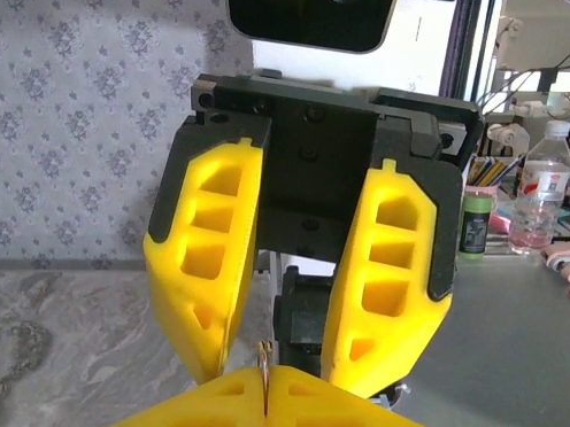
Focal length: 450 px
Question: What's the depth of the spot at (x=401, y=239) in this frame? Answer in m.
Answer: 0.117 m

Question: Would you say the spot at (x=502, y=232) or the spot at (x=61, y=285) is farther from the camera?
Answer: the spot at (x=502, y=232)

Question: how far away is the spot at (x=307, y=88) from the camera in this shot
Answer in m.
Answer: 0.149 m

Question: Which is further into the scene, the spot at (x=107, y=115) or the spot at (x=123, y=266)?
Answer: the spot at (x=123, y=266)

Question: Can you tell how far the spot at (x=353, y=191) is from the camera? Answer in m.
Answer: 0.159 m

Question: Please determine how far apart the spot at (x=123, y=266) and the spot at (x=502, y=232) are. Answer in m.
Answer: 0.710 m

